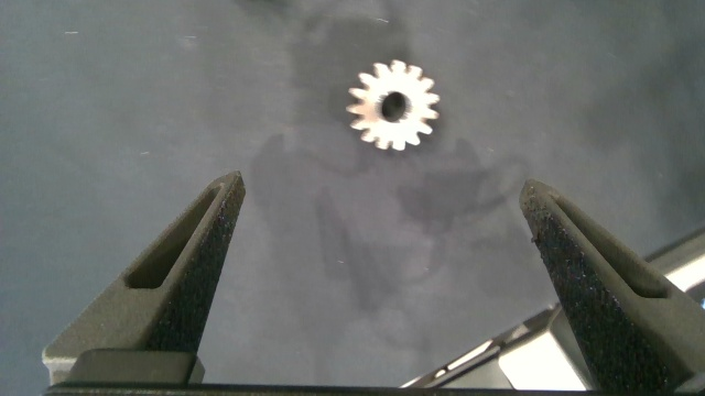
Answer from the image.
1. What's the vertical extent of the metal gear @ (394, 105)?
0.025 m
